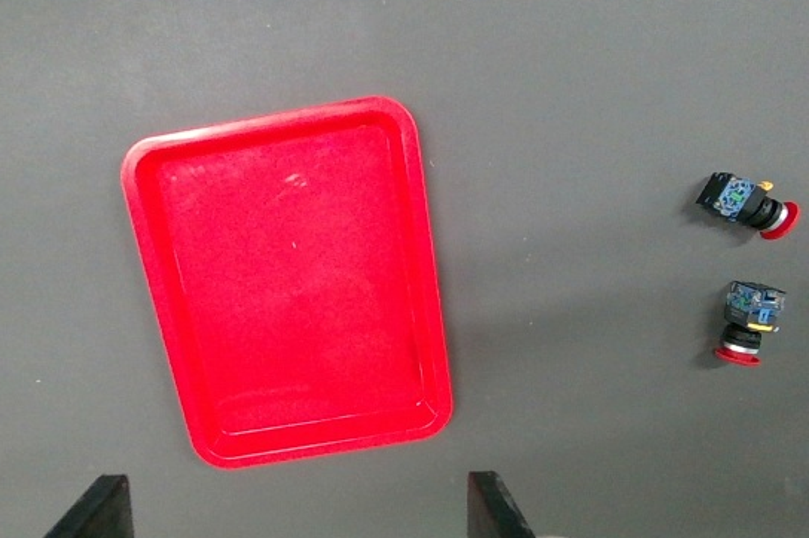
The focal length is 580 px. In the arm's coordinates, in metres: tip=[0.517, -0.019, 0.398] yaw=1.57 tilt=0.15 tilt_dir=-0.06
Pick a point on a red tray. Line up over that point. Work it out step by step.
Red tray: at (281, 223)
Going straight down, the gripper lands at: (330, 260)
Error right in the image ≈ -0.046 m
Error up in the image ≈ 0.036 m
Image right, in the arm's axes = (cos(yaw), sin(yaw)) = (cos(1.57), sin(1.57)) = (0.001, 1.000)
Image up, in the arm's axes = (-sin(yaw), cos(yaw)) = (-1.000, 0.001)
Move = error right × image right + error up × image up = -0.046 × (0.001, 1.000) + 0.036 × (-1.000, 0.001) = (-0.036, -0.046) m
Target = tip + move = (0.517, -0.019) + (-0.036, -0.046) = (0.481, -0.065) m
Length of the move = √((-0.036)² + (-0.046)²) = 0.058 m
Lined up before the move (within 0.02 m)? 0.058 ≥ 0.02, so no
